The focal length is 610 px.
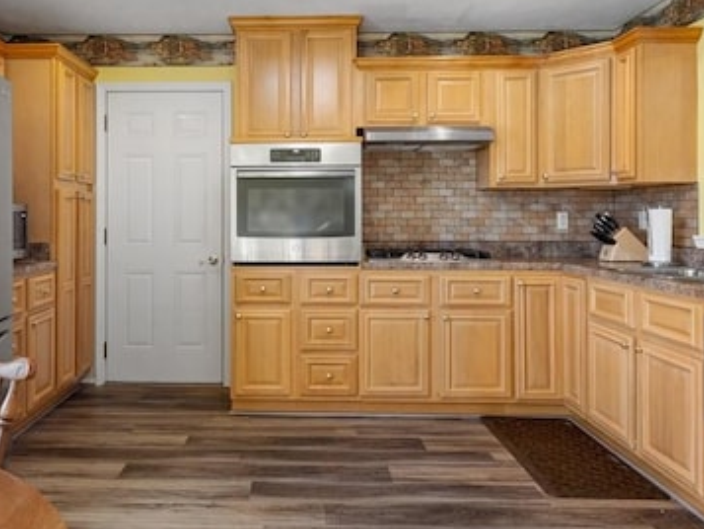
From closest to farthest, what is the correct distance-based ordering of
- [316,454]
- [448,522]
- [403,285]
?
[448,522], [316,454], [403,285]

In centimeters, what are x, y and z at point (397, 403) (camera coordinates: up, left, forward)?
(-81, -25, 373)

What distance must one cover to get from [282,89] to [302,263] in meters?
1.06

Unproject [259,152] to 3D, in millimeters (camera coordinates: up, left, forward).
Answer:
(676, 566, 3621)

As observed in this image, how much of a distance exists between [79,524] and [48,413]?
1.44m

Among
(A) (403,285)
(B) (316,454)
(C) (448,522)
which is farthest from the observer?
(A) (403,285)

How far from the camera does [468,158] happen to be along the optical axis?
424 cm

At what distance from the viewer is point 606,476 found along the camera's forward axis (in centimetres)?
302

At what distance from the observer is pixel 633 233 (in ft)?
13.2

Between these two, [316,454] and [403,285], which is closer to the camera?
[316,454]

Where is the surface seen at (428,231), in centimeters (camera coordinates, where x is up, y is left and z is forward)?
(23, -50, 425)

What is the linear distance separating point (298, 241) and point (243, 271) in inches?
14.7

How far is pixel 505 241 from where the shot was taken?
14.1 feet

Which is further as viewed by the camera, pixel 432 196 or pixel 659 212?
pixel 432 196

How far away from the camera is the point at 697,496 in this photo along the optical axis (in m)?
2.62

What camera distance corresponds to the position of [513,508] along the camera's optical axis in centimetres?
264

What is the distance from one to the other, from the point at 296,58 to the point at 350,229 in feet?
3.61

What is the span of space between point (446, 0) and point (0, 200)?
8.53 ft

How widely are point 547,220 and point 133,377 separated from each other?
3.05m

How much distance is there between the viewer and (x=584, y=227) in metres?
4.31

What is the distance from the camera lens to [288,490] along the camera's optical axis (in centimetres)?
269

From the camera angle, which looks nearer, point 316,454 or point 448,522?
point 448,522

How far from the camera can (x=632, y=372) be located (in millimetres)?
3041
